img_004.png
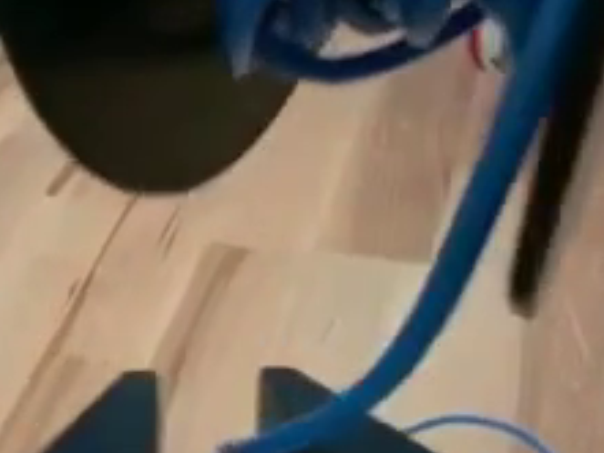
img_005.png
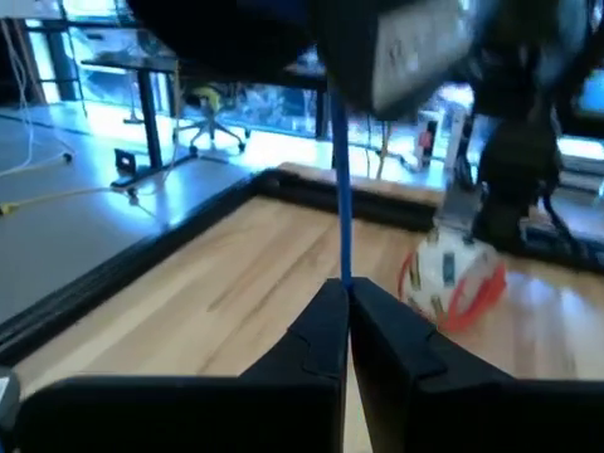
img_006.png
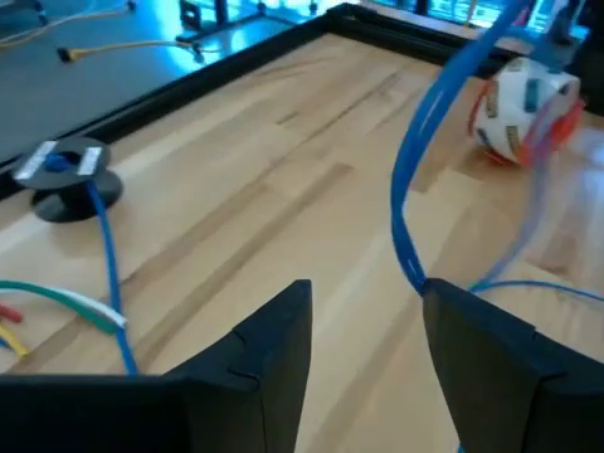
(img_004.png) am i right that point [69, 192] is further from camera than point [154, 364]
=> Yes.
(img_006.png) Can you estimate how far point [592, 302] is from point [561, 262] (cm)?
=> Roughly 3.8 centimeters.
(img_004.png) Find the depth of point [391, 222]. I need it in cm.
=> Roughly 36.7 centimeters.
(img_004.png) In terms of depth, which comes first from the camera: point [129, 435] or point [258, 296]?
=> Point [129, 435].
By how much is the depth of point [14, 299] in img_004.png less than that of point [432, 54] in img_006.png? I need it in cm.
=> 20.5 centimeters.
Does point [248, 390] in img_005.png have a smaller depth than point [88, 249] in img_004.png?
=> Yes.
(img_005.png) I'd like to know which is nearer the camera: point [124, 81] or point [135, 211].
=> Point [135, 211].
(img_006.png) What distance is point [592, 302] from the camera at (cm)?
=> Roughly 27.6 centimeters.
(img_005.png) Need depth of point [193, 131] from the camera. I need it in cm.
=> Roughly 342.5 centimeters.
